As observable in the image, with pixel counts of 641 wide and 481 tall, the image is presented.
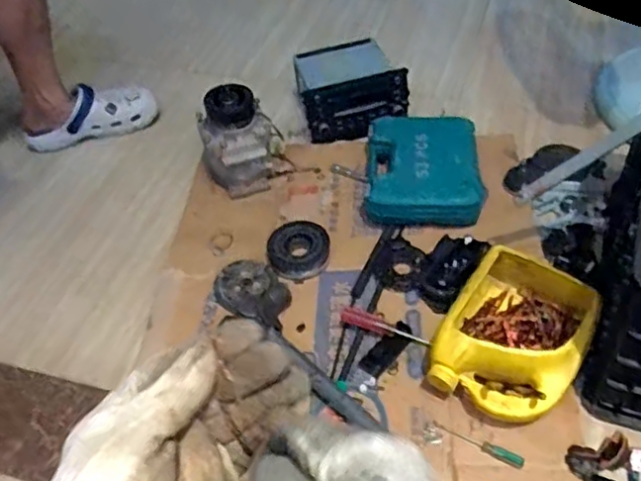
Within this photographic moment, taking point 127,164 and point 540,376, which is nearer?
point 540,376

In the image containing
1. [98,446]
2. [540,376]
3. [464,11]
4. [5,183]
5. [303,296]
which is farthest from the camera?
[464,11]

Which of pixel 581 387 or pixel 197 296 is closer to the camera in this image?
pixel 581 387

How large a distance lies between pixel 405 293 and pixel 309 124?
0.470 metres

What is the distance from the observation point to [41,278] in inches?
44.34

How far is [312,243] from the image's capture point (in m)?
1.052

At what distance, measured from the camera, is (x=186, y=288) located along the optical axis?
3.419 feet

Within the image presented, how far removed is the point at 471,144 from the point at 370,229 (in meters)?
0.253

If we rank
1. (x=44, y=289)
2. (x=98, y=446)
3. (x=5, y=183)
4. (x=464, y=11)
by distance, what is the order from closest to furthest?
(x=98, y=446) < (x=44, y=289) < (x=5, y=183) < (x=464, y=11)

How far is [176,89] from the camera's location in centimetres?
151.6

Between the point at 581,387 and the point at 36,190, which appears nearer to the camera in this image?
the point at 581,387

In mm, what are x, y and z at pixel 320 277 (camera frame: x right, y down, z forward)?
(0, 62, 1029)

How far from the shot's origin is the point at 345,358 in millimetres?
916

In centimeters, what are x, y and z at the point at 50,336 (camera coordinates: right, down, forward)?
(-45.1, 16.0, 105.2)

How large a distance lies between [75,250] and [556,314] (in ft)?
2.790

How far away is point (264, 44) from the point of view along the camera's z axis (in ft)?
5.228

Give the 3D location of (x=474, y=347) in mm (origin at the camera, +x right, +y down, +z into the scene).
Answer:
(202, 141, 803)

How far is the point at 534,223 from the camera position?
1069 mm

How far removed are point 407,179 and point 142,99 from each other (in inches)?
26.58

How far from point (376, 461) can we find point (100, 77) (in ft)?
5.103

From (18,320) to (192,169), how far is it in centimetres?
42.7

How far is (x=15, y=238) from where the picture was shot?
46.53 inches

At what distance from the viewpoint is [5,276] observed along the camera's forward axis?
112.4 centimetres
